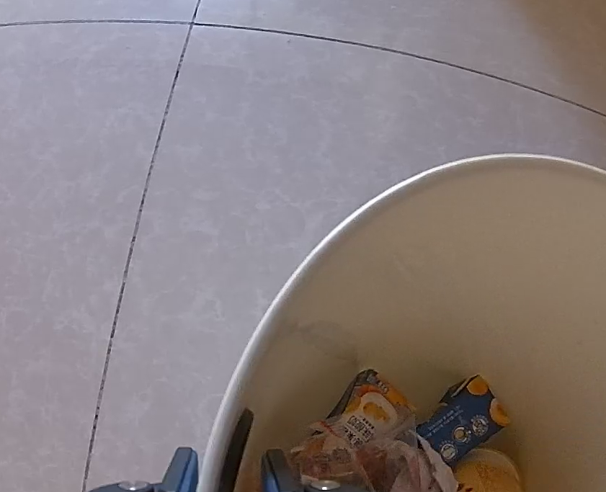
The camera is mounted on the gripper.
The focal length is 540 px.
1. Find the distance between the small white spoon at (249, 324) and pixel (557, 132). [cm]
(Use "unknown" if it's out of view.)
unknown
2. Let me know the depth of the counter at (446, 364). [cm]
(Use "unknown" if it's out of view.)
unknown
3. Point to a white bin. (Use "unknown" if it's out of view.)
(599, 317)
